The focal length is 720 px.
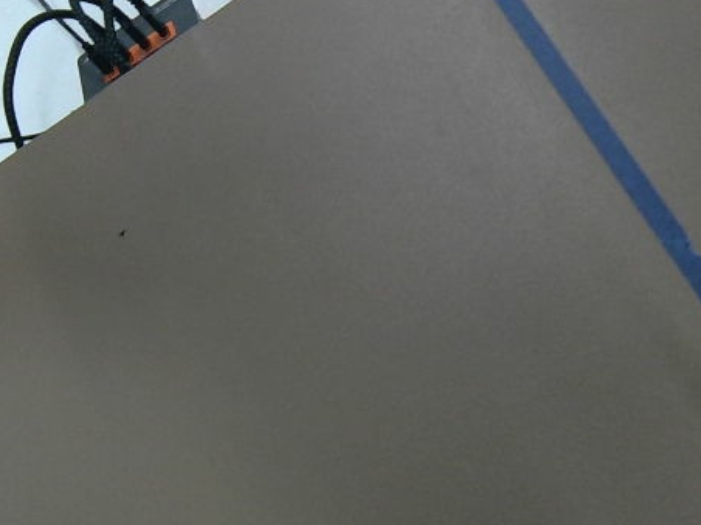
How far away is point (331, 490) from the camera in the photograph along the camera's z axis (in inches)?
11.87

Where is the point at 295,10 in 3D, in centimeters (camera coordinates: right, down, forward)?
(-2.7, -12.6, 36.3)

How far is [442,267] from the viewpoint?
310 mm

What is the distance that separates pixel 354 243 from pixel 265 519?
127mm

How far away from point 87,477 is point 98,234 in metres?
0.119

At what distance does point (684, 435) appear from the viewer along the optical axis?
0.874ft

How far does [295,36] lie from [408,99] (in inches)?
2.77

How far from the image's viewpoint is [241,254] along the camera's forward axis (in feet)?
1.119

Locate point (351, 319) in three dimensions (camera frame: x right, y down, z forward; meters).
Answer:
(0.000, 0.025, 0.317)

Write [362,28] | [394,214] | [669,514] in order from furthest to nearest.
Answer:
[362,28] > [394,214] > [669,514]

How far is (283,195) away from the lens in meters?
0.341

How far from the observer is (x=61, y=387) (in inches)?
13.89

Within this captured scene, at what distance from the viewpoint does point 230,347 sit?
0.331 metres

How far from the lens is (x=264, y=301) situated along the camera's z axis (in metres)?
0.332

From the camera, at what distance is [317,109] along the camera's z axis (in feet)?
1.138

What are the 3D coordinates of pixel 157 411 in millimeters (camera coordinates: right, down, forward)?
(-90, 69, 334)

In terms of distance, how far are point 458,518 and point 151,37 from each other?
1.164 ft

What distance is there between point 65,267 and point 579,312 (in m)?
0.251

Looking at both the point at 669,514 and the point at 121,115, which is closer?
the point at 669,514

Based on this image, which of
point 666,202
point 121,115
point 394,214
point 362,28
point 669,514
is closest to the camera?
point 669,514

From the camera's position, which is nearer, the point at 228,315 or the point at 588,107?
the point at 588,107

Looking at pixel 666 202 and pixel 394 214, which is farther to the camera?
pixel 394 214

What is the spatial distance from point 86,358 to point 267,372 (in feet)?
0.316
